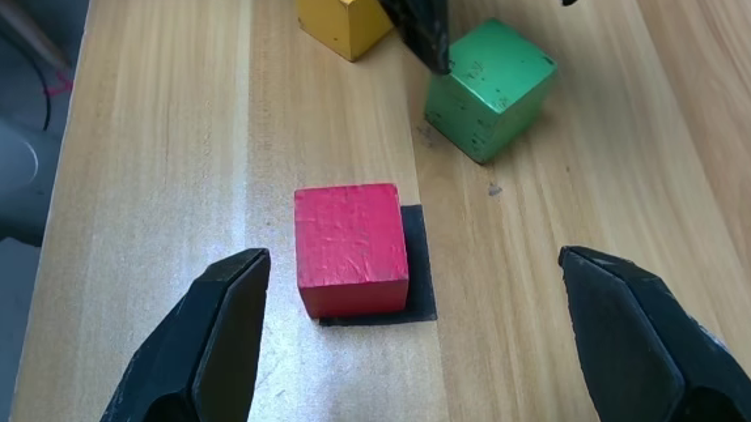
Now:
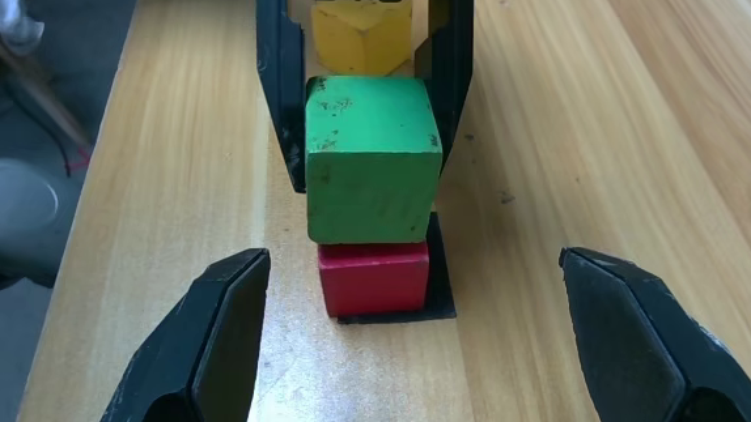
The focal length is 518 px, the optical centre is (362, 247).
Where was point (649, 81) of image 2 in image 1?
[652, 53]
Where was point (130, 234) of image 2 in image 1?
[108, 227]
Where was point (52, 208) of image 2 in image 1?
[33, 167]
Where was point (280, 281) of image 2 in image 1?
hidden
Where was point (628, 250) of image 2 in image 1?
[612, 248]
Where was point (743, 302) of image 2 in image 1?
[720, 305]
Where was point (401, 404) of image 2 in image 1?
[380, 408]
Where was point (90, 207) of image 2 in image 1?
[66, 196]
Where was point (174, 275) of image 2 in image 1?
[156, 272]
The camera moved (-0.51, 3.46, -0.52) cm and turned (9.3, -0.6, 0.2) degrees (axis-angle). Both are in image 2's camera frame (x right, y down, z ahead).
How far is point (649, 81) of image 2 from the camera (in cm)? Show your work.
In image 1: (652, 53)
Lens distortion: small
Corrected for the turn = (652, 53) rotated by (-9.3, 0.6, -0.2) degrees = (645, 142)
Disparity in y = 142 - 81 = 61 px
Pixels from centre = 142 - 247 = -105 px
Depth = (focal length * move down - pixels from centre * move ahead) / disparity = (518 * 3.46 - (-105) * (-0.52)) / 61 = (1792.28 - 54.6) / 61 = 1737.68 / 61 = 28.5 cm
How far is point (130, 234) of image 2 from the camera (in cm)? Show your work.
In image 1: (108, 227)
Lens distortion: small
Corrected for the turn = (108, 227) rotated by (-9.3, 0.6, -0.2) degrees = (113, 312)
Disparity in y = 312 - 234 = 78 px
Pixels from centre = 312 - 247 = 65 px
Depth = (focal length * move down - pixels from centre * move ahead) / disparity = (518 * 3.46 - 65 * (-0.52)) / 78 = (1792.28 - (-33.8)) / 78 = 1826.08 / 78 = 23.4 cm
